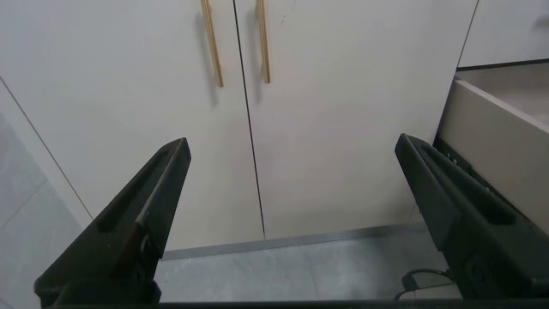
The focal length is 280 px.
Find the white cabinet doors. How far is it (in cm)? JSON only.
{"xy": [343, 103], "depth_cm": 56.9}
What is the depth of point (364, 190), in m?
0.718
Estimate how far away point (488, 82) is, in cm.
61.1
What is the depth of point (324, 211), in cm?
75.1
